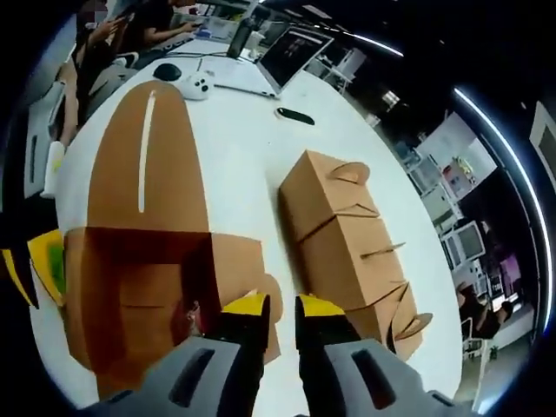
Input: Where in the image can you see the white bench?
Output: <243, 148>
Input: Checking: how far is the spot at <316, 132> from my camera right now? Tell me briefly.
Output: Maybe 47 centimeters.
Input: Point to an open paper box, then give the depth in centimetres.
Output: <143, 278>, 12 centimeters
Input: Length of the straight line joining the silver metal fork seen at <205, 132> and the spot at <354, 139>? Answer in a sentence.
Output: I can't find the silver metal fork in this picture.
